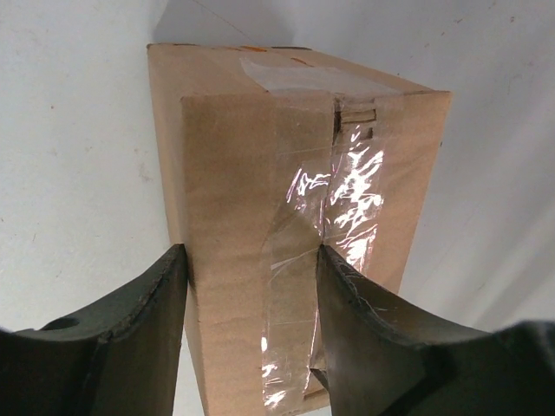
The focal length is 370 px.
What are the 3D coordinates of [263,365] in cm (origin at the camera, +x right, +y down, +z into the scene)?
(-0.6, 6.8, 16.0)

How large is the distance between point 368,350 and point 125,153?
0.19 meters

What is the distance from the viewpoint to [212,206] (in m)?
0.12

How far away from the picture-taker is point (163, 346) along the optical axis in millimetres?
102

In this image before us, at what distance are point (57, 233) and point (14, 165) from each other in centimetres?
4.8

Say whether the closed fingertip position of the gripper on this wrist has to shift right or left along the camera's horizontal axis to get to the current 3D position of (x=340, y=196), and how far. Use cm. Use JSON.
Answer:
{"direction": "right", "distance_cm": 3.2}

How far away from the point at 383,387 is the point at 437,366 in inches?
0.92

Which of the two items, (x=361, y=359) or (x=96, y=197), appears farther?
(x=96, y=197)

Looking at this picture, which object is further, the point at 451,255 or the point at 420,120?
the point at 451,255

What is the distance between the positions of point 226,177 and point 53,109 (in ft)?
0.45

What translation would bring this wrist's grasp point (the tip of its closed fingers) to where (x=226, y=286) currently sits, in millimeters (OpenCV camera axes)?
(-9, 10, -17)

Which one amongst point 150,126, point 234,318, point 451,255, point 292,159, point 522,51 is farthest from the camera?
point 451,255

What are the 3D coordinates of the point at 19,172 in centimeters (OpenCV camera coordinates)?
(-14.3, -2.0, 19.8)

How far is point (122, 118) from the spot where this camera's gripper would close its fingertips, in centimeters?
12.2

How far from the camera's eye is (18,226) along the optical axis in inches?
8.29

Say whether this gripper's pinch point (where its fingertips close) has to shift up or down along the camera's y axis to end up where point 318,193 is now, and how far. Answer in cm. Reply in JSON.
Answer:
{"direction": "up", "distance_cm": 2.3}

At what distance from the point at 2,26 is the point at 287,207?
16.3 centimetres

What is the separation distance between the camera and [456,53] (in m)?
0.29

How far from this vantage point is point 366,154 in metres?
0.13

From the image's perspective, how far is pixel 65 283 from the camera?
0.783ft

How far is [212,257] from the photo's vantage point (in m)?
0.12

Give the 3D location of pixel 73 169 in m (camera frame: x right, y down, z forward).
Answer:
(-0.119, -0.022, 0.210)

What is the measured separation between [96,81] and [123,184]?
6.2cm

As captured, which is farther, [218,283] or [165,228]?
[165,228]

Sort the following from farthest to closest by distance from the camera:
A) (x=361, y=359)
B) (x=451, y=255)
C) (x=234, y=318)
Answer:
1. (x=451, y=255)
2. (x=234, y=318)
3. (x=361, y=359)

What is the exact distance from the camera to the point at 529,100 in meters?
0.36

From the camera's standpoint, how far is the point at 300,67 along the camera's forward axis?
0.17m
